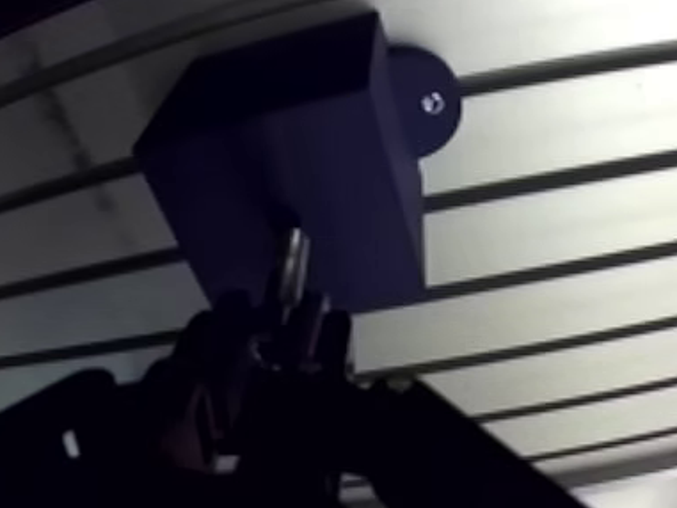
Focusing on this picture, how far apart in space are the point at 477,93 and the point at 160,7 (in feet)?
0.413

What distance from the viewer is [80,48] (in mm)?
251

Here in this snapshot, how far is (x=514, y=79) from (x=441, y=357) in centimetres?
15.6

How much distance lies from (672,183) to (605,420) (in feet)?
0.539

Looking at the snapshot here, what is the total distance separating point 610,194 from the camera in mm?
275

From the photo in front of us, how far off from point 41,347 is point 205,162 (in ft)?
0.729

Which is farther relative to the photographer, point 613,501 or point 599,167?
point 613,501

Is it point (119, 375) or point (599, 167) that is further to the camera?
point (119, 375)

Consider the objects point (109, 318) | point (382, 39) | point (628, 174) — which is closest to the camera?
point (382, 39)

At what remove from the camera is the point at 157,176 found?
0.666ft

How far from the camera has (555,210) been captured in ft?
0.928

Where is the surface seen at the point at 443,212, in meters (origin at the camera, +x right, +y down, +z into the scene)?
(0.045, -0.018, 0.288)

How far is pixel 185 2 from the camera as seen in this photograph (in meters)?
0.238

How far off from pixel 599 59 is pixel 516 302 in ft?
0.409

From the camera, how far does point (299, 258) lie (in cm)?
19.6

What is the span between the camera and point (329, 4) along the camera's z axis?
0.236 meters

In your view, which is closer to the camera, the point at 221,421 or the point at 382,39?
the point at 221,421

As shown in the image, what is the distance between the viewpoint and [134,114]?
269 mm

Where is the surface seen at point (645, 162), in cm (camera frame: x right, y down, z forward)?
(13.1, -3.9, 26.8)

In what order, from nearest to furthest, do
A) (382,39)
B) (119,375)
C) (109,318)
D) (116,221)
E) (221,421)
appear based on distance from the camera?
1. (221,421)
2. (382,39)
3. (116,221)
4. (109,318)
5. (119,375)

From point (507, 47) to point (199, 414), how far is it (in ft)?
0.577

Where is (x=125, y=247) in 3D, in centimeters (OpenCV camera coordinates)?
(-10.1, -0.3, 31.2)

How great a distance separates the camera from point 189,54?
252 millimetres
